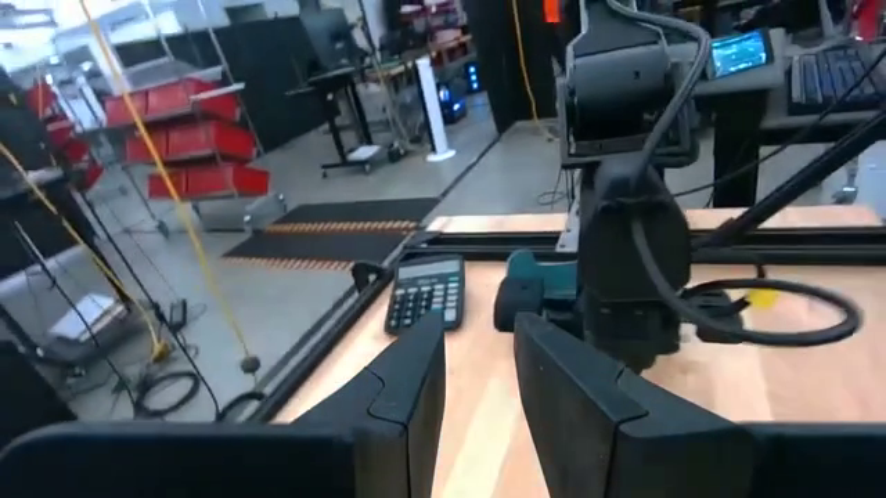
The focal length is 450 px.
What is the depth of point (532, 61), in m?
4.54
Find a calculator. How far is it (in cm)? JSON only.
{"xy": [429, 278], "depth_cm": 72.6}
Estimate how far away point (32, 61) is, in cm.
363.1
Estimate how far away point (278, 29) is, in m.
5.07
